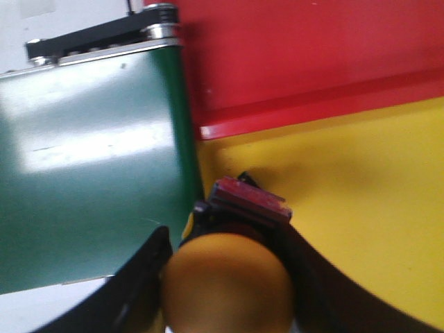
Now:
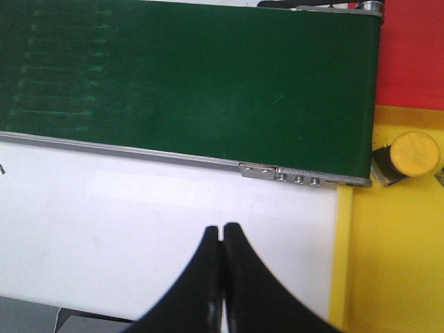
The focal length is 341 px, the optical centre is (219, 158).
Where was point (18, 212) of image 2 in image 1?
out of view
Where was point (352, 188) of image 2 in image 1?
hidden
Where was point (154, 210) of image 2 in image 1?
[18, 316]
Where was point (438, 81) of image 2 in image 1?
[282, 74]
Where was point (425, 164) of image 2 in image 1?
hidden
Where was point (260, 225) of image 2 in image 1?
hidden
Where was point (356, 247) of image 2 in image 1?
hidden
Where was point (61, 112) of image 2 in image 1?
out of view
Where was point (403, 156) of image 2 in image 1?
hidden
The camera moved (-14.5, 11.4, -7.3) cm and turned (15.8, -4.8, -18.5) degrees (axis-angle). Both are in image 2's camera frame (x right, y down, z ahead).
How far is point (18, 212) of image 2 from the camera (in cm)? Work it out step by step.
Same point in image 1: out of view, so can't triangulate
Depth: about 38.5 cm
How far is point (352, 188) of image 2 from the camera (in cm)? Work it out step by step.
Same point in image 1: hidden, so can't triangulate
Depth: about 32.6 cm
